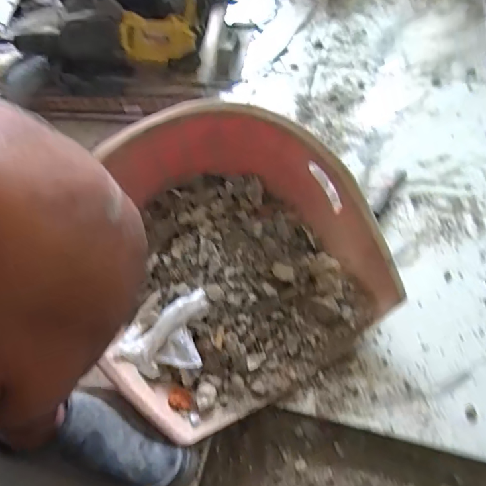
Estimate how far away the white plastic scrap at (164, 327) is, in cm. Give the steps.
Opposite edges: (113, 356), (209, 301)
Physical size ≈ 14.4 cm
Apparent size = √((209 − 113)² + (356 − 301)²) = 111 px
Focal length ≈ 420 px
Distance = focal length × physical size ÷ apparent size = 420 × 14.4 ÷ 111 = 54.5 cm
